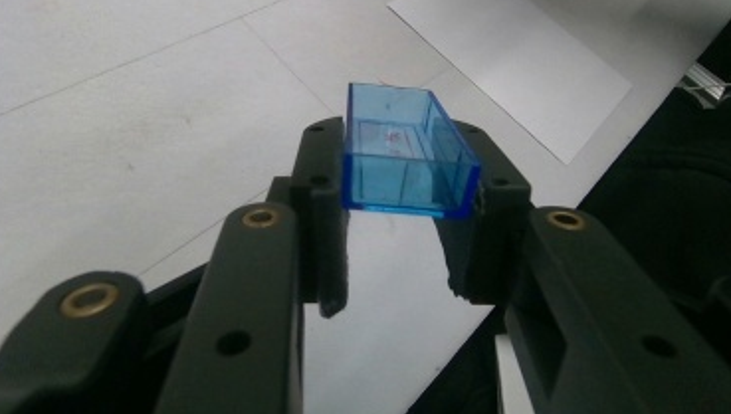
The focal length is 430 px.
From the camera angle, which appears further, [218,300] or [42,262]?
[42,262]

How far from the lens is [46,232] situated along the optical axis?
0.522 ft

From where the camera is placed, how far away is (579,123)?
267mm

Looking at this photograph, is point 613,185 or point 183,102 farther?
point 613,185

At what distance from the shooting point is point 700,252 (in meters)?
0.243

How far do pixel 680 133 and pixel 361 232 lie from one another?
0.268 m

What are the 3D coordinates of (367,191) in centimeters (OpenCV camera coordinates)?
(0.0, -0.3, 9.1)

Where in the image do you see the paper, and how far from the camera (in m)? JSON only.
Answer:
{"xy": [510, 42], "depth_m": 0.283}

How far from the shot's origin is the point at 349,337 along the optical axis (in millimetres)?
174

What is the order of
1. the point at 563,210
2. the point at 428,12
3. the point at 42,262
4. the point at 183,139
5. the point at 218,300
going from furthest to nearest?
the point at 428,12 → the point at 183,139 → the point at 42,262 → the point at 563,210 → the point at 218,300

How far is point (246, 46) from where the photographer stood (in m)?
0.223

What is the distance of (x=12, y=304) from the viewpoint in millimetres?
147

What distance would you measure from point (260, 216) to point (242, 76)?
0.156 meters

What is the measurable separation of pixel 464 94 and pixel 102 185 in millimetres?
192

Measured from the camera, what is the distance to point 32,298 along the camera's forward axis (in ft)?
0.490

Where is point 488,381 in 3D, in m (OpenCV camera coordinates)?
(0.052, 0.074, 0.185)

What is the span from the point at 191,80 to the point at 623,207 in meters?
0.253

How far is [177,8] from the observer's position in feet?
0.726
